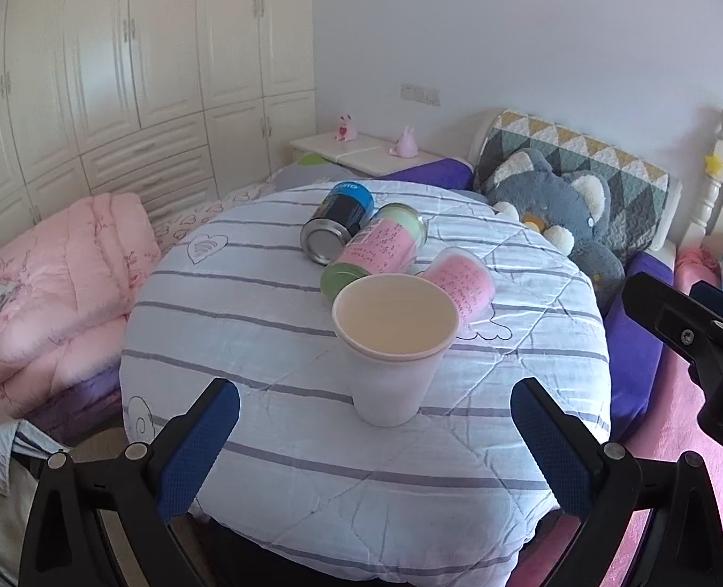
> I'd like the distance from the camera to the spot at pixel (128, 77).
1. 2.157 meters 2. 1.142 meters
2
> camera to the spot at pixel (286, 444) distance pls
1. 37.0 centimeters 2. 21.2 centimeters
2
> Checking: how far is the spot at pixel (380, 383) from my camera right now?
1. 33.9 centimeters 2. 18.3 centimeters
2
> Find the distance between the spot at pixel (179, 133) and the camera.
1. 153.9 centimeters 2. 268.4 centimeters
1
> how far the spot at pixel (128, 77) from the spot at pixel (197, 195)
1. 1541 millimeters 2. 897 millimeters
2
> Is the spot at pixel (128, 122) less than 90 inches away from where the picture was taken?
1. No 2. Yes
2
